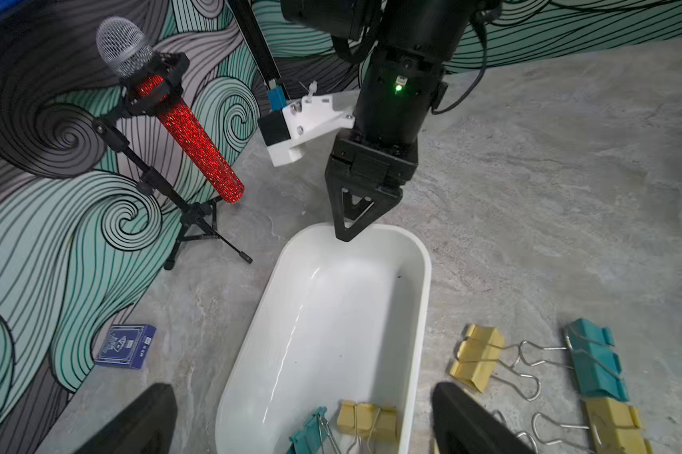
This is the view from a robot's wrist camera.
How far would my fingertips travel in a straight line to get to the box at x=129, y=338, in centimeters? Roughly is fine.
43
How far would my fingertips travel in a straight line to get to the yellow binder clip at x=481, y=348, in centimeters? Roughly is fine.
21
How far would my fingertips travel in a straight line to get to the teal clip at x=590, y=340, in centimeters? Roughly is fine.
25
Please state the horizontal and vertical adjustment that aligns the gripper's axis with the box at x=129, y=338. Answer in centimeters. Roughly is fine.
left by 27, down by 22
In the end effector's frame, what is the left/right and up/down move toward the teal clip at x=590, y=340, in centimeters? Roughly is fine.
right by 22, down by 7
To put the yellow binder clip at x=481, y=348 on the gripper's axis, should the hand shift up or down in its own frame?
down
